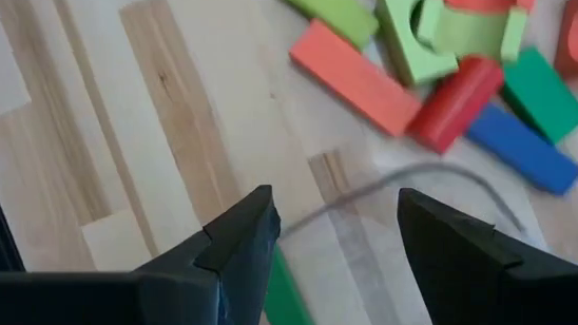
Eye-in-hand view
If the wrist rolled 180 degrees so the camera is upside down, would the green rectangular wooden block near (541, 101) show up to the right or left of the orange-red block near (321, 52)?
=> left
With the camera turned upside down around its lens axis, which side of the green rectangular wooden block near (541, 101) would the orange-red block near (321, 52) be on, left or right?
=> right
If the image is covered over from the bottom upward, is the green rectangular wooden block near (541, 101) hidden before the orange-red block near (321, 52)?
=> yes
